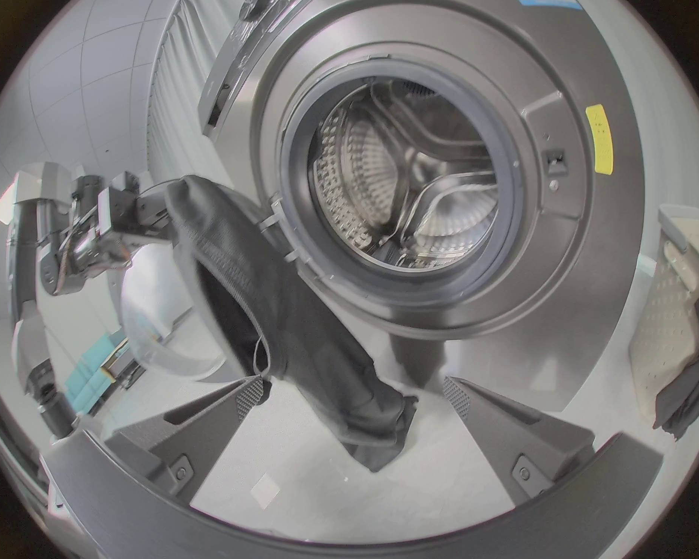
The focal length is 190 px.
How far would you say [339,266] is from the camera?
1.178 feet

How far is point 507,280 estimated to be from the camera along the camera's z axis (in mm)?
183

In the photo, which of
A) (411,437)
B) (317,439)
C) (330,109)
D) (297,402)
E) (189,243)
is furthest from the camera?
(297,402)

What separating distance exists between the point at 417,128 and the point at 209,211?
45.5cm

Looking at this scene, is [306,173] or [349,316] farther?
[349,316]

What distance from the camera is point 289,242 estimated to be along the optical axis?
37.5 cm

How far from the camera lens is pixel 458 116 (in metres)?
0.305

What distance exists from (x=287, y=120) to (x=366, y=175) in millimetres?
335

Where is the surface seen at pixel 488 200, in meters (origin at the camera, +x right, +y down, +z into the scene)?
(0.321, -0.183, 0.373)

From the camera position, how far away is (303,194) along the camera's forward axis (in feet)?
1.067

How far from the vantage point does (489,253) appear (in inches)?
7.15

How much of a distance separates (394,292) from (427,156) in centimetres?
33.3

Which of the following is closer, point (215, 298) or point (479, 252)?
point (215, 298)

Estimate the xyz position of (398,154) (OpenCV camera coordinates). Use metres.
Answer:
(0.122, -0.310, 0.424)

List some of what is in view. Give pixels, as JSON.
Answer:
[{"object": "hanging cloth", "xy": [288, 315]}]

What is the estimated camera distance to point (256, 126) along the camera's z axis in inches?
9.61

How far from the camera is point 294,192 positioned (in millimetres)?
305

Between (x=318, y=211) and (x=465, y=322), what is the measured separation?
0.319 meters
